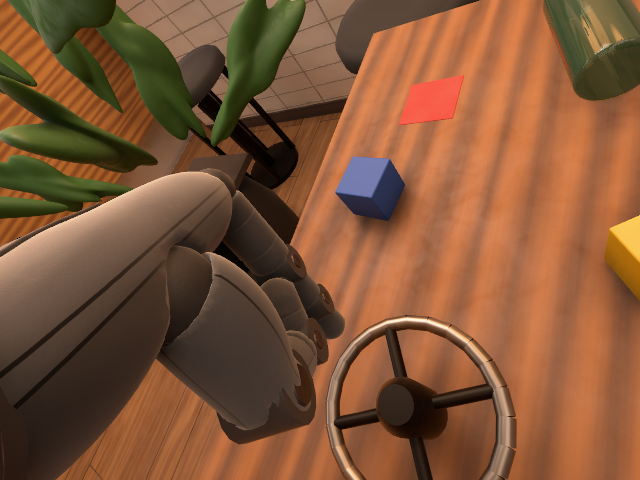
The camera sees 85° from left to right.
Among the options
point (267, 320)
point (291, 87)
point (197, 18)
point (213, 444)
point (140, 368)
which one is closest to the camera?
point (140, 368)

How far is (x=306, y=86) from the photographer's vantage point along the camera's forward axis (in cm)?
182.8

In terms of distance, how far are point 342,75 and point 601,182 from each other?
1.547 m

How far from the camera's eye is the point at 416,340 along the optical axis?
0.347 metres

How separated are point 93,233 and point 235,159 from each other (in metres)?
1.368

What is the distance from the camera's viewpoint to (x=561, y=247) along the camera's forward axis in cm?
31.7

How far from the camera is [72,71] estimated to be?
105.8 centimetres

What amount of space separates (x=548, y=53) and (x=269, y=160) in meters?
1.612

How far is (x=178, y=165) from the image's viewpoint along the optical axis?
265.1cm

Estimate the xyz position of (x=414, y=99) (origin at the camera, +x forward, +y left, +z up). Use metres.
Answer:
(0.500, -0.134, 0.200)

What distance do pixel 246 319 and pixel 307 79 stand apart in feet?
6.186

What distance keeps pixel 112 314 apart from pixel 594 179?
15.84 inches

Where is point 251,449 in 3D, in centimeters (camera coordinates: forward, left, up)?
(38.6, 7.5, -23.0)

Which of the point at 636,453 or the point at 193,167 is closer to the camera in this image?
the point at 636,453

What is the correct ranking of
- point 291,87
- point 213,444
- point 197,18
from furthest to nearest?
1. point 291,87
2. point 197,18
3. point 213,444

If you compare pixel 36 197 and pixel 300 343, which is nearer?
pixel 300 343

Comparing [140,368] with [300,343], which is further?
[300,343]

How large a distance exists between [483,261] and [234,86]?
1.005m

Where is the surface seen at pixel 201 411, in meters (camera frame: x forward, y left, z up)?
(1.473, 0.496, -0.718)

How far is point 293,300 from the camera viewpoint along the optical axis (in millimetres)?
139

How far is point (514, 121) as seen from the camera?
401mm

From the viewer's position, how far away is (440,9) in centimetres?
79.1

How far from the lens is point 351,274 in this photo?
42.2cm
